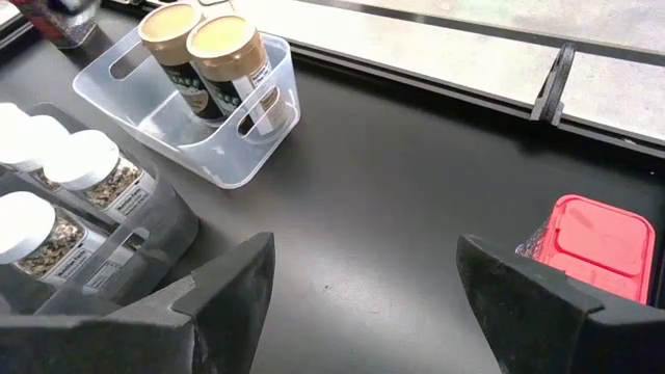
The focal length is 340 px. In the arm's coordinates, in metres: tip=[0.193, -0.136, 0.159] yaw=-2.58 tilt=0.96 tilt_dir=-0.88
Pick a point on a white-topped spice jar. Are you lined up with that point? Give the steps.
White-topped spice jar: at (88, 167)
Spot straight below the gripper: (391, 343)
Error right in the image ≈ -0.190 m
Error up in the image ≈ 0.094 m
Image right, in the arm's axes = (cos(yaw), sin(yaw)) = (cos(-2.58), sin(-2.58)) = (-0.846, -0.533)
Image up, in the arm's axes = (-sin(yaw), cos(yaw)) = (0.533, -0.846)
Move = error right × image right + error up × image up = -0.190 × (-0.846, -0.533) + 0.094 × (0.533, -0.846) = (0.211, 0.022) m
New position = tip + move = (0.193, -0.136) + (0.211, 0.022) = (0.404, -0.114) m
Length of the move = √(0.211² + 0.022²) = 0.212 m
Lined up (within 0.02 m)? 0.212 ≥ 0.02, so no
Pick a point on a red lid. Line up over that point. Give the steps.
Red lid: at (599, 238)
Spot straight below the gripper: (391, 343)
Error right in the image ≈ 0.119 m
Error up in the image ≈ 0.036 m
Image right, in the arm's axes = (cos(yaw), sin(yaw)) = (cos(-2.58), sin(-2.58)) = (-0.846, -0.533)
Image up, in the arm's axes = (-sin(yaw), cos(yaw)) = (0.533, -0.846)
Move = error right × image right + error up × image up = 0.119 × (-0.846, -0.533) + 0.036 × (0.533, -0.846) = (-0.081, -0.094) m
New position = tip + move = (0.193, -0.136) + (-0.081, -0.094) = (0.112, -0.230) m
Length of the move = √((-0.081)² + (-0.094)²) = 0.124 m
Lined up to begin with (within 0.02 m)? 0.124 ≥ 0.02, so no
